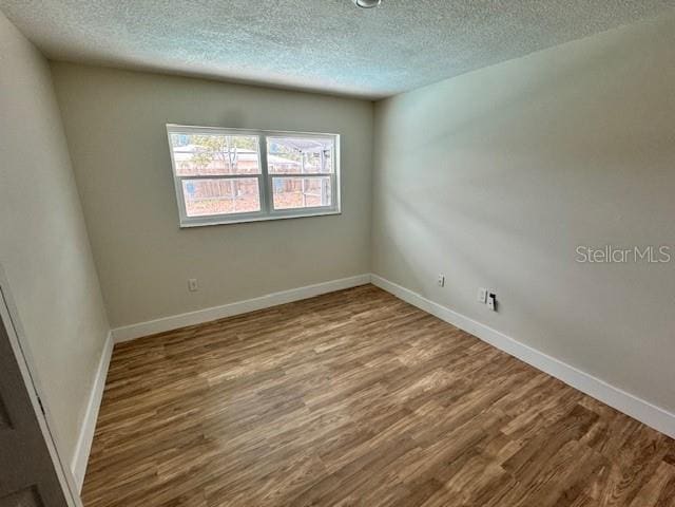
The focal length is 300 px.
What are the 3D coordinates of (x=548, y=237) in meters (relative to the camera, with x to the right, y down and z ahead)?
(1.50, -0.12, 2.16)

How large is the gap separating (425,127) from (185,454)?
317 cm

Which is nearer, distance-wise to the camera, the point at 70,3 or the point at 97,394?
the point at 70,3

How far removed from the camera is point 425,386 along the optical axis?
2174 millimetres

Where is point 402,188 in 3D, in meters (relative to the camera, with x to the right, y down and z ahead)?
(0.72, -0.72, 3.39)

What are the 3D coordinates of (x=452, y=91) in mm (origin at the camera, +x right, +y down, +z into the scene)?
(1005, -1409, 2652)

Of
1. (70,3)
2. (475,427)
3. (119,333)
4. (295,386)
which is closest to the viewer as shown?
(70,3)

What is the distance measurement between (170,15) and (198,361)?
2.30m

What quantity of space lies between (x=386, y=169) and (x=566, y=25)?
2.02 metres

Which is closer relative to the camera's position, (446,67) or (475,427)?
(475,427)

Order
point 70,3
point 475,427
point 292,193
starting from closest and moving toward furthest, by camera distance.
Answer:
point 70,3 < point 475,427 < point 292,193

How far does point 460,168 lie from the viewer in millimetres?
2711

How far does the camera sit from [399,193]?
3.45 m

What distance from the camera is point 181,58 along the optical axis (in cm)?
215

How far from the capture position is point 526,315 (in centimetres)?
239

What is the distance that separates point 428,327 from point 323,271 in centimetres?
141

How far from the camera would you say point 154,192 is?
2664 millimetres

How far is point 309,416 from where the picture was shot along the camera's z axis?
1.92 meters

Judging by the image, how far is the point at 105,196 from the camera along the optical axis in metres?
2.49

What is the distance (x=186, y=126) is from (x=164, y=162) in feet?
1.22

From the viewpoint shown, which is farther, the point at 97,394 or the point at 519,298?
the point at 519,298

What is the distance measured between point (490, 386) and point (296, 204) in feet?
8.27

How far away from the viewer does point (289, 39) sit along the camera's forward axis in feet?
6.03
